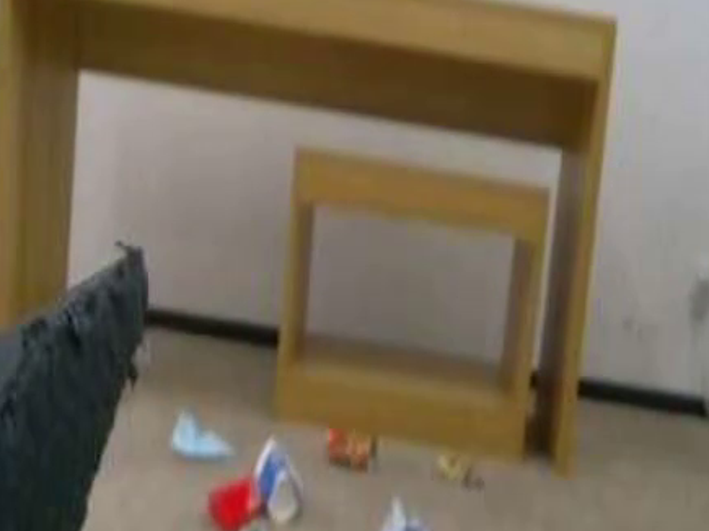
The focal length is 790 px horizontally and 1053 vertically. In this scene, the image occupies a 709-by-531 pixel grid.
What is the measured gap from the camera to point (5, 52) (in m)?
1.725

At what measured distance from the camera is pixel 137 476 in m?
1.429

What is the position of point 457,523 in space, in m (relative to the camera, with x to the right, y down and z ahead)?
(0.184, 0.350, 1.399)

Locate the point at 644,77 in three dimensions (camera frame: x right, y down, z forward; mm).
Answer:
(828, -401, 2205)

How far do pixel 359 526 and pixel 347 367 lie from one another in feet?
1.836

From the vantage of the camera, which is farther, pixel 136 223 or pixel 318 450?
pixel 136 223

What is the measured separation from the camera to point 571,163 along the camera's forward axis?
5.937 ft

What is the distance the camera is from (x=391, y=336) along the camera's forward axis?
231.8cm

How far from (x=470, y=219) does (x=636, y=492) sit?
566 millimetres

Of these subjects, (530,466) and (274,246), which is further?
(274,246)

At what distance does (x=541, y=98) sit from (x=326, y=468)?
843 mm

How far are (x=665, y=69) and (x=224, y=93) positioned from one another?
123.3 cm

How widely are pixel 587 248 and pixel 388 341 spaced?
80.0cm

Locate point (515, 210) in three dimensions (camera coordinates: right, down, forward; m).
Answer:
(0.351, -0.087, 1.698)

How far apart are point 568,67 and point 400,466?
724 millimetres

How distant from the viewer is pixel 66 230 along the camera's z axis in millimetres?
2103

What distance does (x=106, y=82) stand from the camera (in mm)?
2336

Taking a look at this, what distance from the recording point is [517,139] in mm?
2025

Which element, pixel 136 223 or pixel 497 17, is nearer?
pixel 497 17

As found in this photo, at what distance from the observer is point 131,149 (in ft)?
7.689

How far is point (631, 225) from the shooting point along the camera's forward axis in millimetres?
2242
